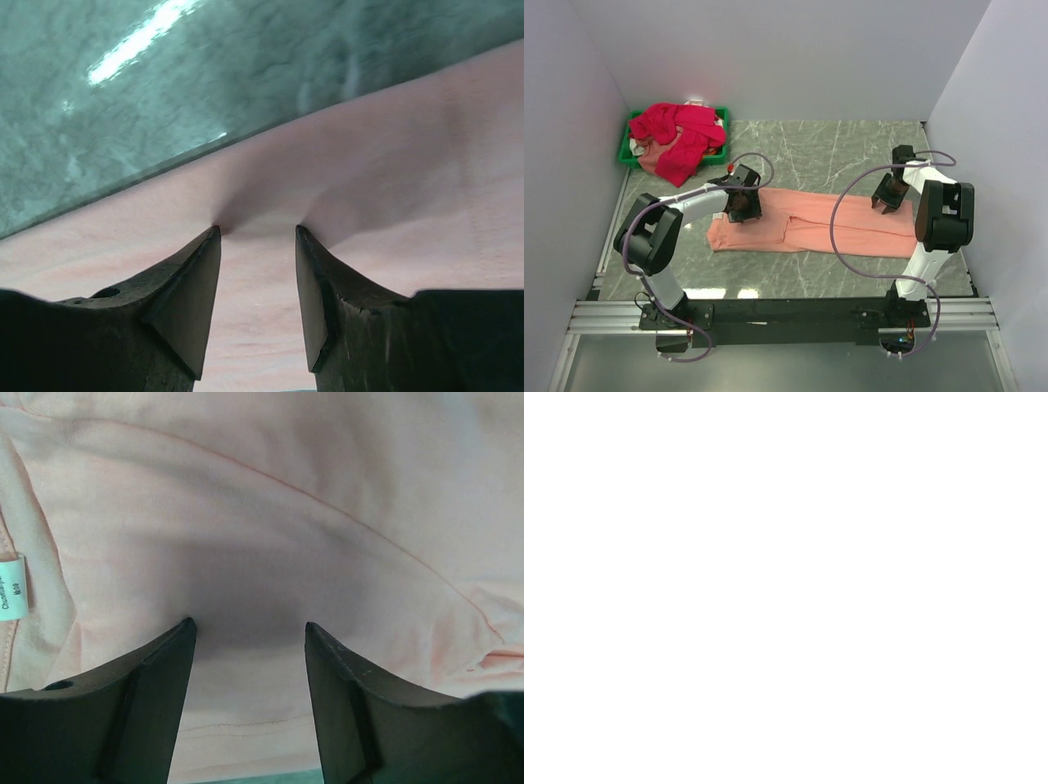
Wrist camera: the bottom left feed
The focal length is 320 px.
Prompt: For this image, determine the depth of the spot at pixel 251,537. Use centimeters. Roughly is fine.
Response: I'd say 14cm.

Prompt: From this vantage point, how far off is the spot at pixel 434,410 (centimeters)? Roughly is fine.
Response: 13cm.

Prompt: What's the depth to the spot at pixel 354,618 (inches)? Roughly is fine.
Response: About 7in from the camera.

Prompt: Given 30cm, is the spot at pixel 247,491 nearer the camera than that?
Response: yes

